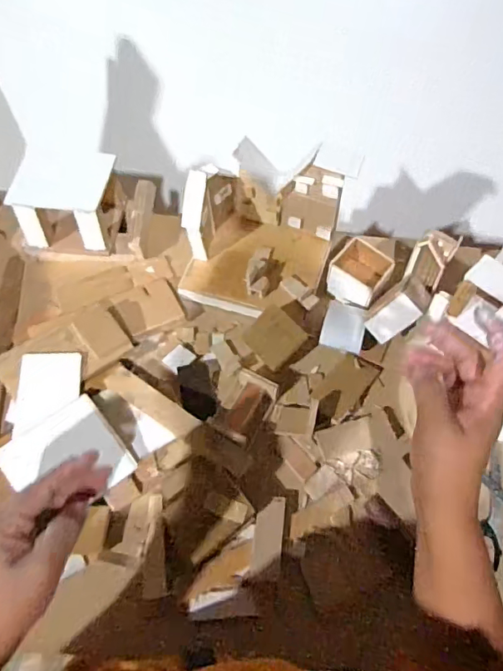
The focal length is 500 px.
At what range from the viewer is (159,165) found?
41.14 inches

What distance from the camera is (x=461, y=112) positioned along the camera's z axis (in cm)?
93.7

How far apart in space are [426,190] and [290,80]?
36.0 cm

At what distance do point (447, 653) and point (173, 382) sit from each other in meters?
0.381

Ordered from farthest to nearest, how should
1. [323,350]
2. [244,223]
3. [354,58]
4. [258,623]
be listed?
[354,58]
[244,223]
[323,350]
[258,623]

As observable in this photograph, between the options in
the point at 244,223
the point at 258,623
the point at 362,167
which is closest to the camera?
the point at 258,623

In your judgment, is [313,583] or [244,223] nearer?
[313,583]

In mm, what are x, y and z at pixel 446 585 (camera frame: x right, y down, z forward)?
(139, 175, 343)

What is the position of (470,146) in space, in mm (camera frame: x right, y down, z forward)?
(461, -396, 973)

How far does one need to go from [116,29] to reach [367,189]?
1.847 feet

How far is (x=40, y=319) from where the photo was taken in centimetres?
63.9

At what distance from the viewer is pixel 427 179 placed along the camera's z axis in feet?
3.296

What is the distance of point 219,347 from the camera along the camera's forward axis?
24.99 inches

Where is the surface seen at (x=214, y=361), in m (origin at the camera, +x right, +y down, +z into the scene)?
(-0.040, 0.030, 0.623)

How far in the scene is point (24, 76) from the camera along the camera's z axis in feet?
3.196

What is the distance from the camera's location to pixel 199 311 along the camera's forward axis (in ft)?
2.163

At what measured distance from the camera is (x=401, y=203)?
1034 millimetres

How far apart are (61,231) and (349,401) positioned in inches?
16.66

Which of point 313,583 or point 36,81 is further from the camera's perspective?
point 36,81

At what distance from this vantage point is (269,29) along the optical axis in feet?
3.026

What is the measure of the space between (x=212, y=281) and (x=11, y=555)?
1.251ft

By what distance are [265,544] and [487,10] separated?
39.32 inches

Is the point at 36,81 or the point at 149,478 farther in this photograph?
the point at 36,81
